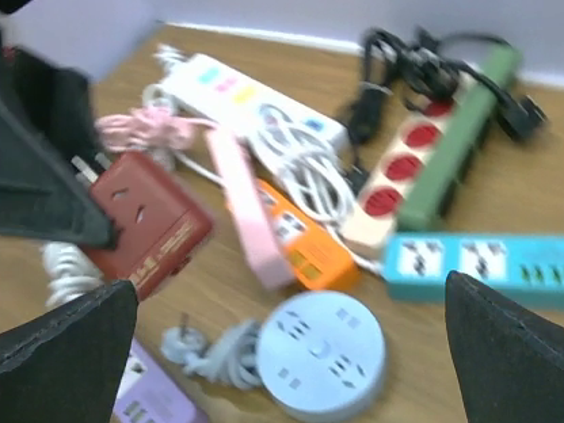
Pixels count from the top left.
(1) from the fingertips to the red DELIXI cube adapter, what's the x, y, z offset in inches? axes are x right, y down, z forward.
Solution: (-2.6, -0.6, 4.4)
